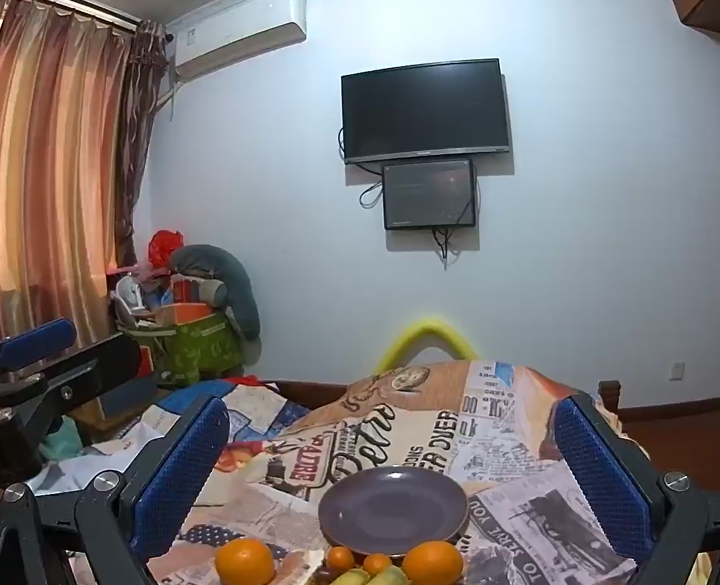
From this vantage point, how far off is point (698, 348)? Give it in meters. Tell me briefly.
1.32m.

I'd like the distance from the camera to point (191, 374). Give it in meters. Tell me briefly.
About 1.62m from the camera.

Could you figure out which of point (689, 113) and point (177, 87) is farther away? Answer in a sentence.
It would be point (177, 87).

